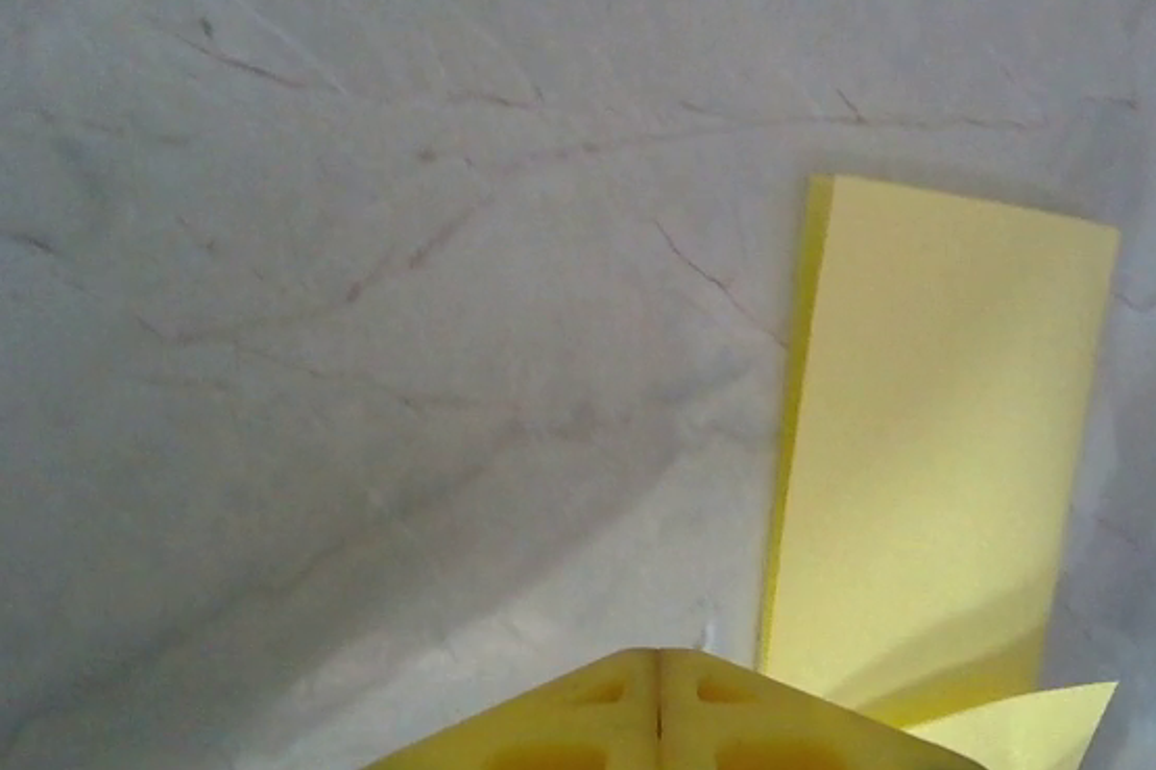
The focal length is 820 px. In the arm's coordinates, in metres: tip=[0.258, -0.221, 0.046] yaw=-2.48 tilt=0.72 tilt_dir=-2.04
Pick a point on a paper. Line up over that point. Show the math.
Paper: pixel (937, 424)
Going straight down, the gripper lands at: (527, 606)
Error right in the image: about 0.093 m
Error up in the image: about 0.014 m
Image right, in the arm's axes = (cos(yaw), sin(yaw)) = (cos(-2.48), sin(-2.48)) = (-0.789, -0.614)
Image up, in the arm's axes = (-sin(yaw), cos(yaw)) = (0.614, -0.789)
Move = error right * image right + error up * image up = 0.093 * (-0.789, -0.614) + 0.014 * (0.614, -0.789) = (-0.065, -0.068) m
New position = tip + move = (0.258, -0.221) + (-0.065, -0.068) = (0.193, -0.289) m
Distance to move = sqrt((-0.065)^2 + (-0.068)^2) = 0.094 m
Lined up before the move (within 0.02 m)? 0.094 >= 0.02, so no
